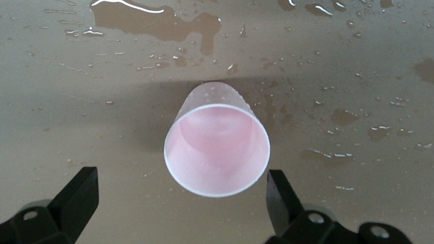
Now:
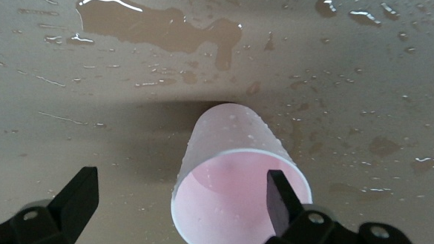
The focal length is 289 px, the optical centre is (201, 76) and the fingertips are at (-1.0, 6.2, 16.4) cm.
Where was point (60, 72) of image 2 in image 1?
[77, 59]
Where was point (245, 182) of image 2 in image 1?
[226, 145]
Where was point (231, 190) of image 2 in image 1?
[215, 151]
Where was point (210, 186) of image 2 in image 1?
[196, 146]
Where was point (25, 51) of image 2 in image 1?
[49, 43]
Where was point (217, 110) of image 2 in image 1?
[202, 86]
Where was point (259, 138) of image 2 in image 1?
[230, 101]
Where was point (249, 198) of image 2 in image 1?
[229, 155]
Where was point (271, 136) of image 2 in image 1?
[243, 102]
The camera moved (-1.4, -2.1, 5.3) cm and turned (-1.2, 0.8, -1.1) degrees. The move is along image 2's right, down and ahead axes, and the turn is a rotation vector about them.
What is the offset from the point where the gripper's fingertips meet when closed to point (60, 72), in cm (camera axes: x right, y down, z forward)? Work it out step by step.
Same point in image 1: (77, 59)
Lens distortion: small
Corrected for the turn = (77, 59) rotated by (1.2, -0.8, 1.1) degrees = (72, 50)
Parallax in y = 50 - 72 = -22 px
Pixels from centre = 50 - 76 = -26 px
Depth = (focal length * move down - pixels from centre * move ahead) / parallax = (289 * (-2.1) - (-26) * 5.3) / (-22) = (-606.9 - (-137.8)) / (-22) = -469.1 / (-22) = 21.3 cm
Right of the camera = (x - centre x) * depth / focal length = (60 - 201) * 21.3 / 289 = -10.4 cm
Down from the camera = (y - centre y) * depth / focal length = (72 - 76) * 21.3 / 289 = -0.3 cm
From the fingertips = (right, down, depth) - fingertips = (-10.4, -0.3, 21.3) - (-1.0, 6.2, 16.4) = (-9.4, -6.5, 4.9) cm
Between the fingers? no
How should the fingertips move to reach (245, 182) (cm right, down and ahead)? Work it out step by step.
Same point in image 1: (226, 145)
Lens distortion: small
Corrected for the turn = (226, 145) rotated by (1.2, -0.8, 1.1) degrees = (221, 139)
Parallax in y = 139 - 182 = -43 px
Pixels from centre = 139 - 76 = 63 px
Depth = (focal length * move down - pixels from centre * move ahead) / parallax = (289 * (-2.1) - 63 * 5.3) / (-43) = (-606.9 - 333.9) / (-43) = -940.8 / (-43) = 21.9 cm
Right of the camera = (x - centre x) * depth / focal length = (245 - 201) * 21.9 / 289 = 3.3 cm
Down from the camera = (y - centre y) * depth / focal length = (182 - 76) * 21.9 / 289 = 8.0 cm
From the fingertips = (right, down, depth) - fingertips = (3.3, 8.0, 21.9) - (-1.0, 6.2, 16.4) = (4.3, 1.8, 5.5) cm
Between the fingers? no
